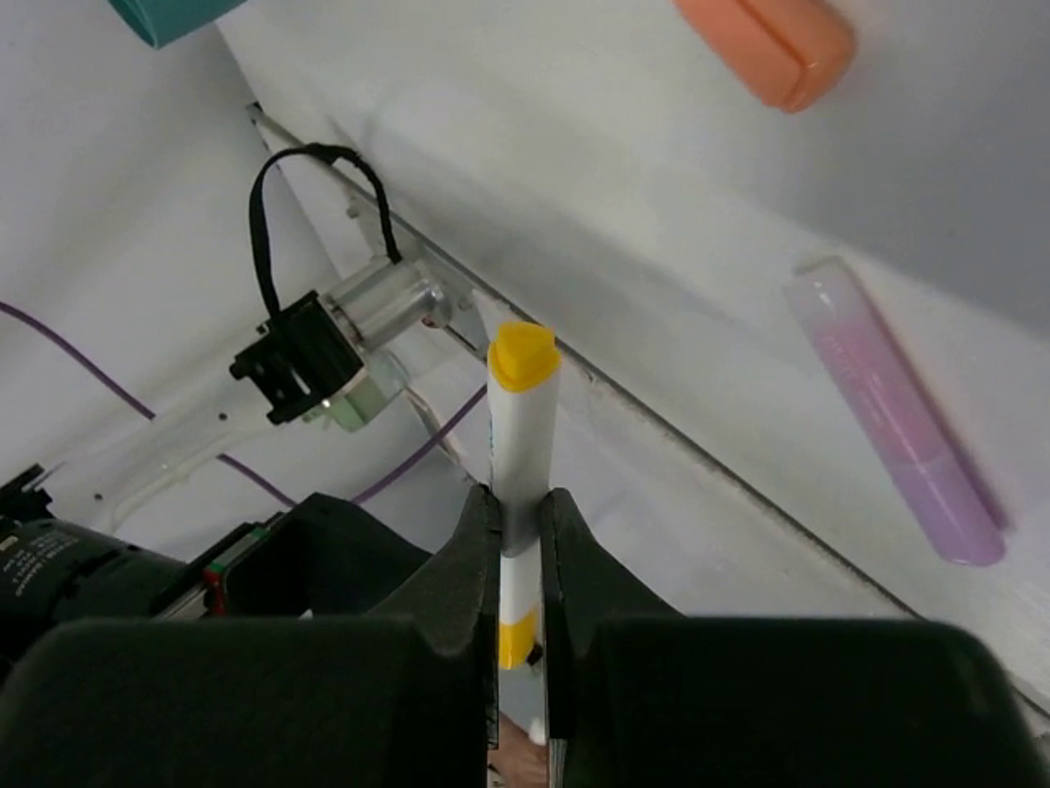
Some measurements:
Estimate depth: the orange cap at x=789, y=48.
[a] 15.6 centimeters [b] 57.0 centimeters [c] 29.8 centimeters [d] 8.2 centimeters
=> [a] 15.6 centimeters
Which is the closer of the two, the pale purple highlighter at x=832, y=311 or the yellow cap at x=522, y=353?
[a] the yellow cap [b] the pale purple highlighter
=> [a] the yellow cap
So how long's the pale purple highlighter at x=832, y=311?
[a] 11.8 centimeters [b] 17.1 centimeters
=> [a] 11.8 centimeters
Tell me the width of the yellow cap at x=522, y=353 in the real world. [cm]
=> 1.2 centimeters
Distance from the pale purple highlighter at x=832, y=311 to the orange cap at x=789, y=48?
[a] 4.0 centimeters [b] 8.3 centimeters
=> [b] 8.3 centimeters
